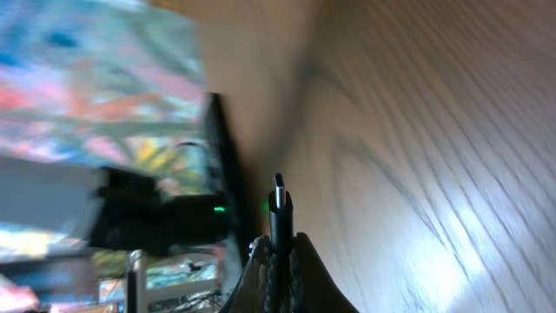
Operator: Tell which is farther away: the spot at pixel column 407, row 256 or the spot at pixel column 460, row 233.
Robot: the spot at pixel column 407, row 256
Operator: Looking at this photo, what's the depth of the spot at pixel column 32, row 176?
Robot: around 244 mm
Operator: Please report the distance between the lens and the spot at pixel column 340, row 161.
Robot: around 218 mm
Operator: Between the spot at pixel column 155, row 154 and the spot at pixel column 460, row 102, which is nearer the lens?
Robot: the spot at pixel column 460, row 102
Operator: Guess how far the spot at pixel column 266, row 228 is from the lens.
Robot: around 313 mm
